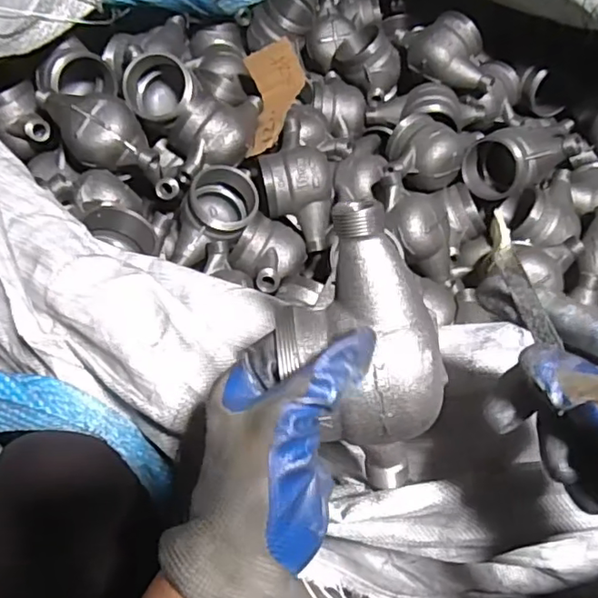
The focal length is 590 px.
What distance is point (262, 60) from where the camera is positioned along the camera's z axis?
29.13 inches

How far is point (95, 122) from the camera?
61.9 cm

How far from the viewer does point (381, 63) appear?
833mm

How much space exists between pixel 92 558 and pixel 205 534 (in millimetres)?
151

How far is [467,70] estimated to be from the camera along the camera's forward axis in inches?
30.89

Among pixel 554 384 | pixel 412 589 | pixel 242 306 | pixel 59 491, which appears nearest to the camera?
pixel 554 384

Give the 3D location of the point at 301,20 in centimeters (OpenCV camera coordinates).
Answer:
(0.3, -39.6, 83.5)

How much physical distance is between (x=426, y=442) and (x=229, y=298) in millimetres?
181

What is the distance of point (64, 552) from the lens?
0.352 meters

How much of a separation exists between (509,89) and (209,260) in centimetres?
49.9

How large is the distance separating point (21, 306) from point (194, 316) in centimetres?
13.6

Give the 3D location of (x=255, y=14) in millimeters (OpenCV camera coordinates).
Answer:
(-61, -400, 827)

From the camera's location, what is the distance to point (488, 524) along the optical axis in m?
0.401

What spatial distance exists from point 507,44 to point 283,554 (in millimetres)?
855

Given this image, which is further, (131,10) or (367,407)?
(131,10)

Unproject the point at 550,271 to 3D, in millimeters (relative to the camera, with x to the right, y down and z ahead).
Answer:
(268, -30, 627)

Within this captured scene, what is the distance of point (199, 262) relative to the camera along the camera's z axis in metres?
0.662

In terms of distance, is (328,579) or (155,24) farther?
(155,24)

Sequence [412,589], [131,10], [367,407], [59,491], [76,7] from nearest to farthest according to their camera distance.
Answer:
[367,407] → [59,491] → [412,589] → [76,7] → [131,10]

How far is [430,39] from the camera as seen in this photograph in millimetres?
783

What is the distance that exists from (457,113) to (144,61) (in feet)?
1.318

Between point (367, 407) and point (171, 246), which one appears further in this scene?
point (171, 246)

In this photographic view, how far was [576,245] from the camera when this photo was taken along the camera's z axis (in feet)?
2.068
